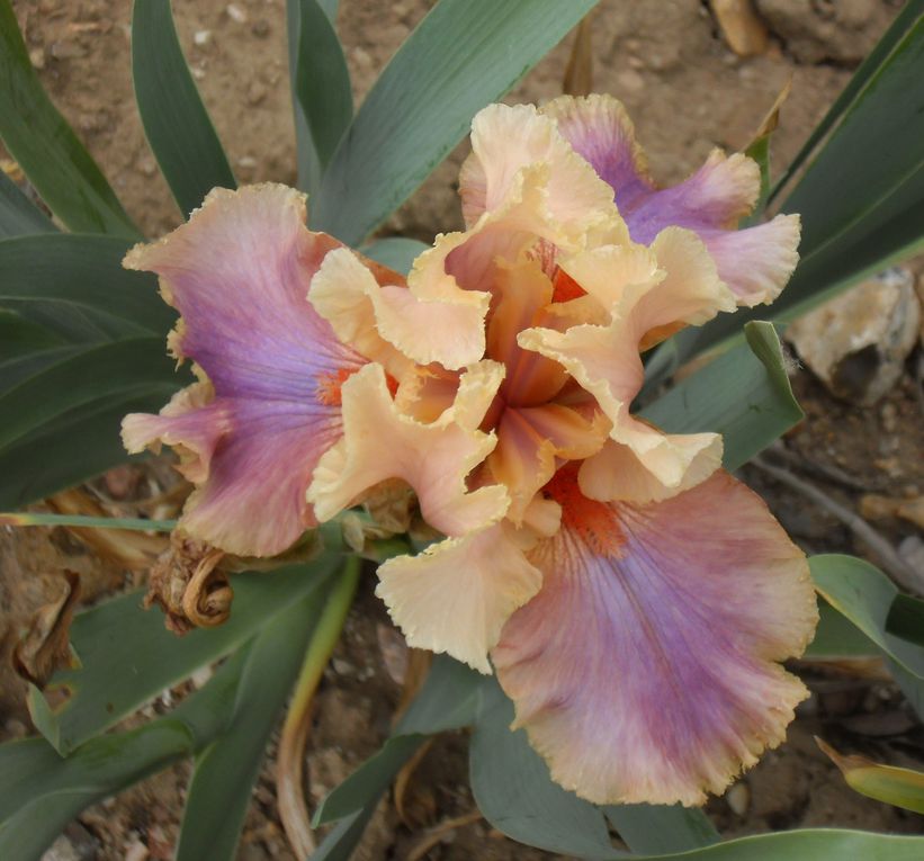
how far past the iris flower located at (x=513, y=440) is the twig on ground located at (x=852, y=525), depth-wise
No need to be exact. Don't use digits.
twelve centimetres

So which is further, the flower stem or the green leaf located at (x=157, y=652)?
the flower stem

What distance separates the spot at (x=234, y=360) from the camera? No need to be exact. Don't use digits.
twenty-six centimetres

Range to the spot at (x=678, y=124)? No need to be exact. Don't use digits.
forty-four centimetres

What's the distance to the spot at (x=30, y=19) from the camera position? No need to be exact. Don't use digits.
forty-three centimetres

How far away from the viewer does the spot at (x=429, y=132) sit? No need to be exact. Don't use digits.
twenty-nine centimetres

